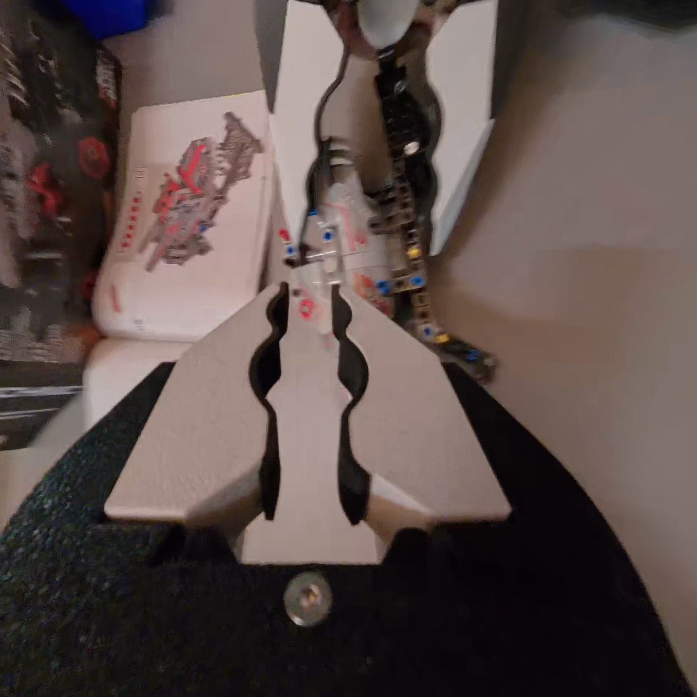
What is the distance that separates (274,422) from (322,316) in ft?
0.407

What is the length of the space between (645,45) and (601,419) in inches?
8.66

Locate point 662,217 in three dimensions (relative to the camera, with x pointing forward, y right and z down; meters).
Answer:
(0.234, 0.172, -0.074)

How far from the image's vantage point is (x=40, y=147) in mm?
230

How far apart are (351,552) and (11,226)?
0.285 m

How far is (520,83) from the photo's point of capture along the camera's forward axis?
25.1cm

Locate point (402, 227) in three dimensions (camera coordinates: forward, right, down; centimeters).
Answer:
(20.1, 2.6, -6.3)

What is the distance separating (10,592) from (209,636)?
30 mm

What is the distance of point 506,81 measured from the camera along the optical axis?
0.158 m

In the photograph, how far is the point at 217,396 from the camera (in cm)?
8.4

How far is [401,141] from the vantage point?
0.197 meters

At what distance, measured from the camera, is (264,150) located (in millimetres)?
278

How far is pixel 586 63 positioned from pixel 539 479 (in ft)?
0.926

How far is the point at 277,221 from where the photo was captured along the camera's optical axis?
27.3 cm

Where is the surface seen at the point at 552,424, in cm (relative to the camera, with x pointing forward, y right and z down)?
(23.7, 11.2, 4.2)

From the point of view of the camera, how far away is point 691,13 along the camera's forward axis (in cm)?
23.2

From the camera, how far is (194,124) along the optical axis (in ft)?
0.950
